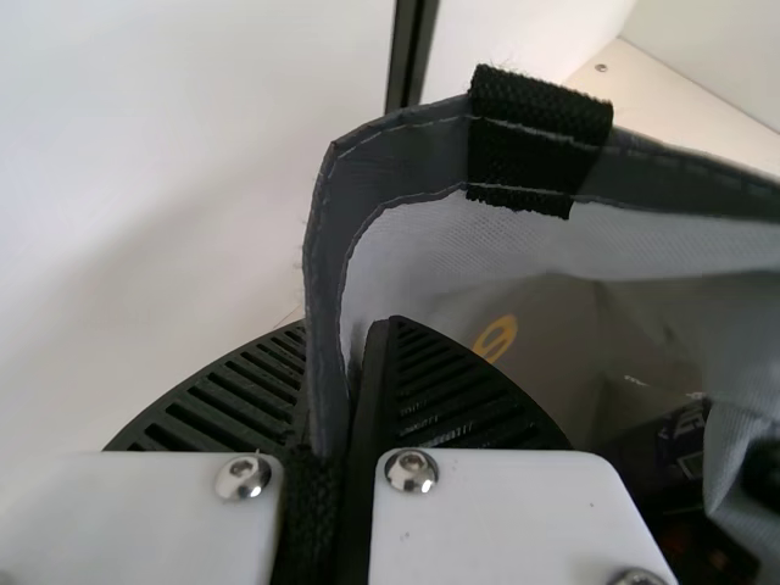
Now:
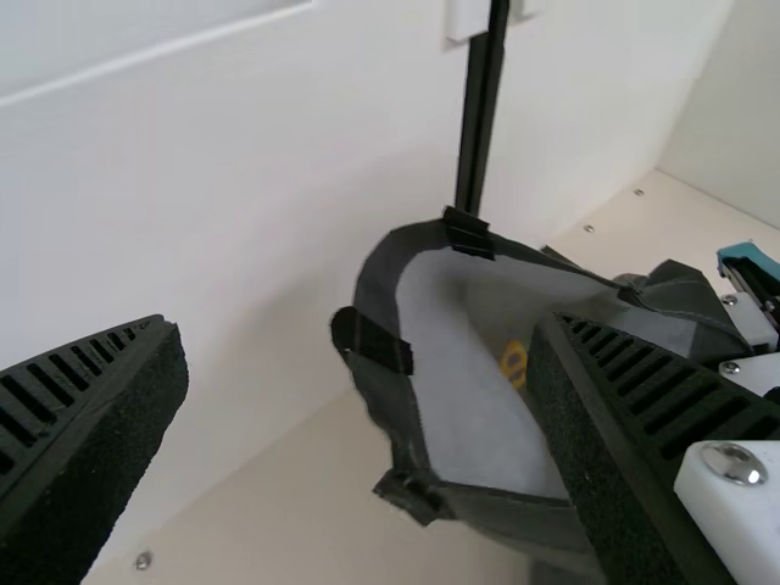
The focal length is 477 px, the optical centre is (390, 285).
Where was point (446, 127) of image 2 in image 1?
out of view
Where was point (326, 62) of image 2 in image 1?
out of view
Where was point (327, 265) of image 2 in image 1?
[185, 193]
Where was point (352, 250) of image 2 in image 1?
[229, 165]
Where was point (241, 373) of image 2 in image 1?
[63, 376]
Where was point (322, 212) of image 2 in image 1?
[153, 99]
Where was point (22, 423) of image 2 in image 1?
on the gripper
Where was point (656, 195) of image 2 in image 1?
[621, 72]
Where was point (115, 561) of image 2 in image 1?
out of view
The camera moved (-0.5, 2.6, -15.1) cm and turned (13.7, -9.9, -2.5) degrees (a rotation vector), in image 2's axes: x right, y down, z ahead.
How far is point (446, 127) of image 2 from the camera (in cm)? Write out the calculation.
Same point in image 1: out of view, so can't triangulate
Depth by eye ≈ 39.4 cm
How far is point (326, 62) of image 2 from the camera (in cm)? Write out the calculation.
Same point in image 1: out of view, so can't triangulate
Depth by eye ≈ 28.6 cm
